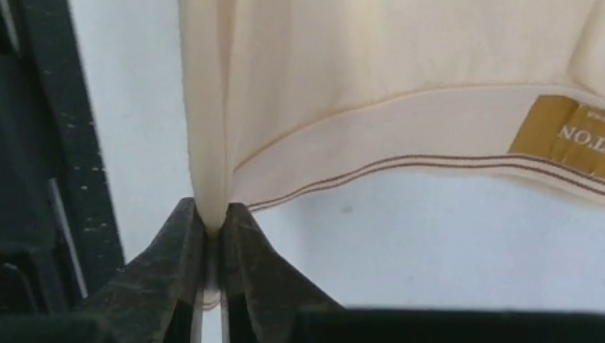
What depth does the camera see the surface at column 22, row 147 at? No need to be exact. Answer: 23 cm
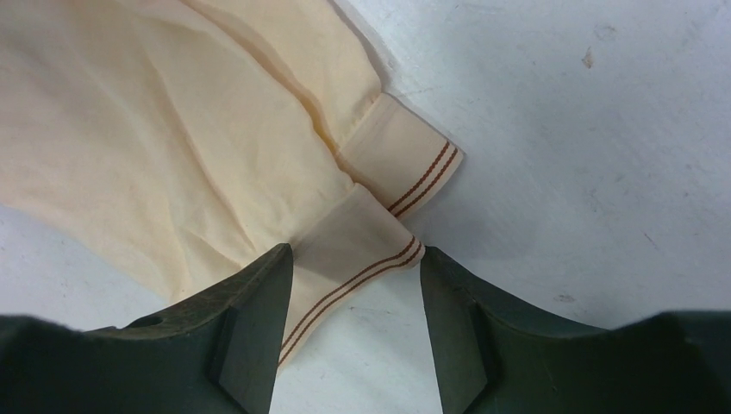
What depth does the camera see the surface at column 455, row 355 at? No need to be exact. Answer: 9 cm
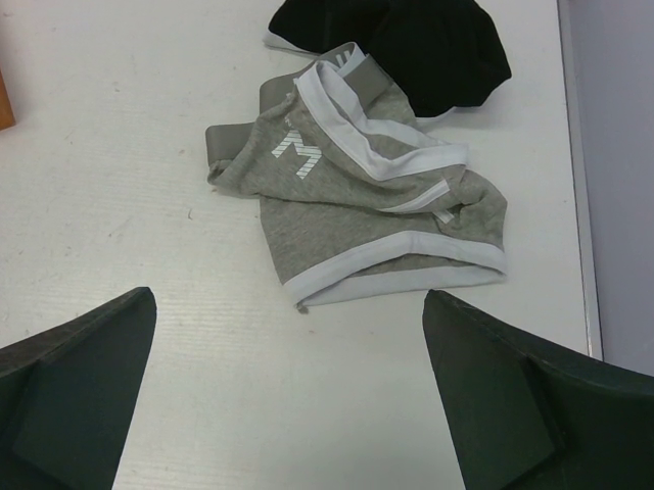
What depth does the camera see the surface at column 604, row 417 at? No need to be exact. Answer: 7 cm
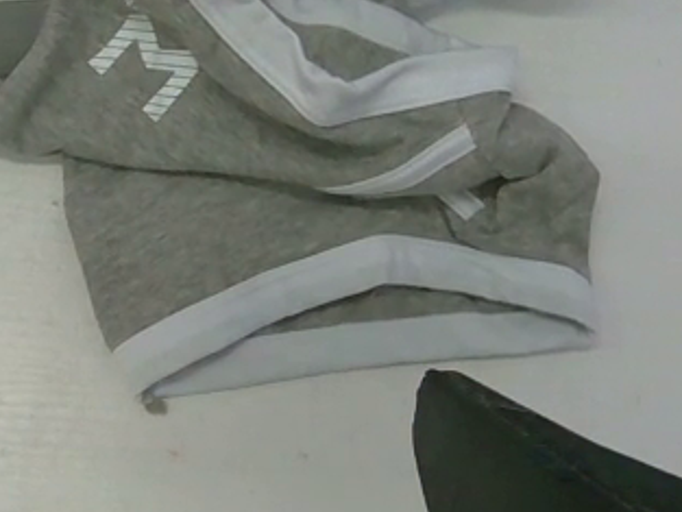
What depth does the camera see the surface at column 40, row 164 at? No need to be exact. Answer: 35 cm
